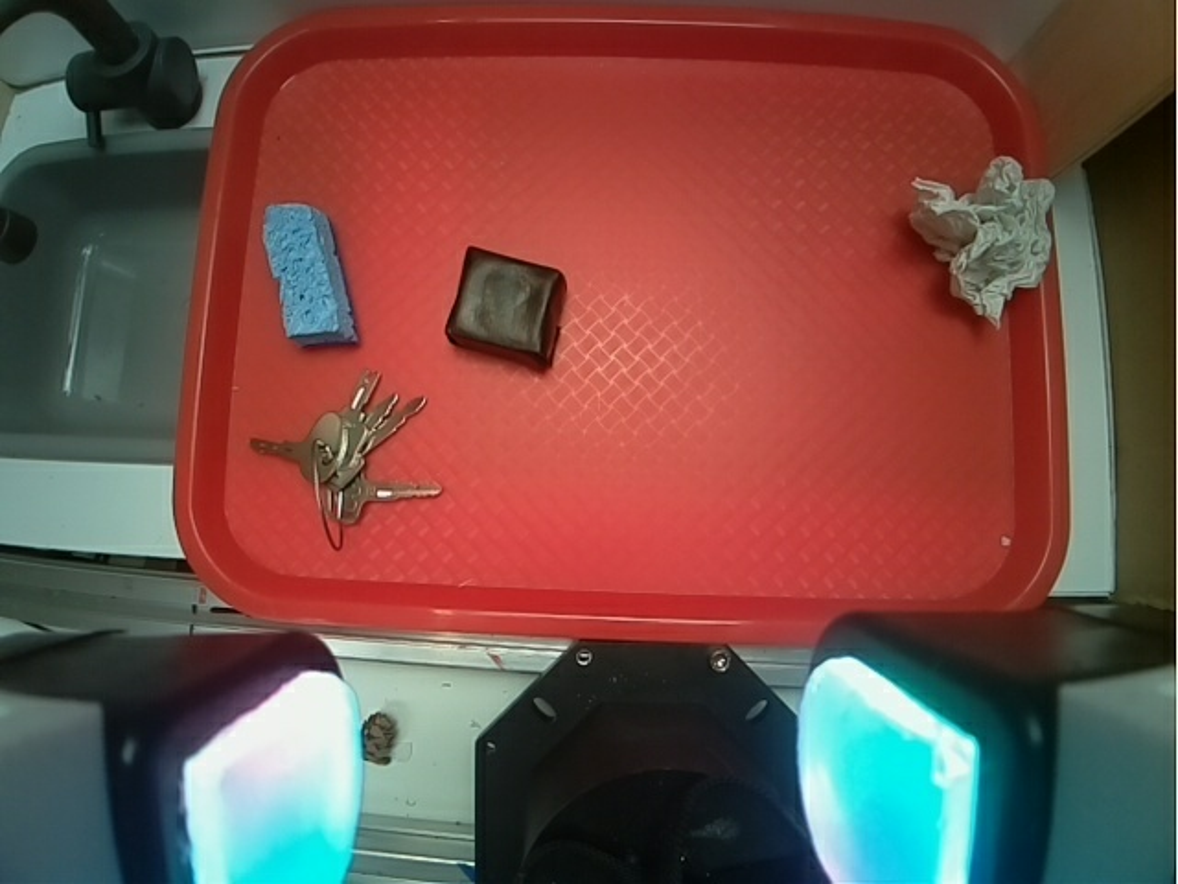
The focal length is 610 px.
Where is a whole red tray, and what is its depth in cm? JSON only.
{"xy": [773, 553], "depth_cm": 28.3}
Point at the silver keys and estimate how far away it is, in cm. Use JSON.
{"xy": [346, 461], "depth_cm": 28.7}
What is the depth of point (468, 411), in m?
0.29
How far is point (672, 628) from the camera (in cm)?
27.0
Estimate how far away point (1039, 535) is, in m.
0.27
